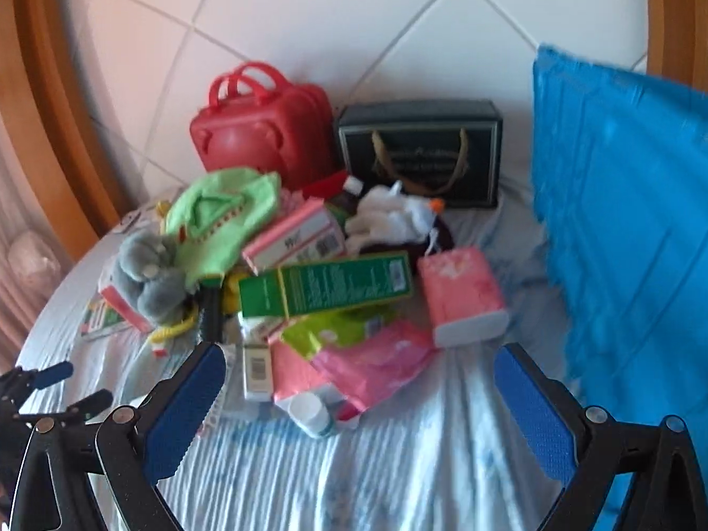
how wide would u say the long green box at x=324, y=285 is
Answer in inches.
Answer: 1.9 in.
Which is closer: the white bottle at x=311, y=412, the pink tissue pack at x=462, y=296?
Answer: The white bottle.
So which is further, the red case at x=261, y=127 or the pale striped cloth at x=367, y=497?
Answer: The red case.
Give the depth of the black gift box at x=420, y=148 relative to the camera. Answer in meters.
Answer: 0.506 m.
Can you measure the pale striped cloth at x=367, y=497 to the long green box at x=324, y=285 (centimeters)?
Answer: 21.8 cm.
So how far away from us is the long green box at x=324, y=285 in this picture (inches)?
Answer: 12.5 in.
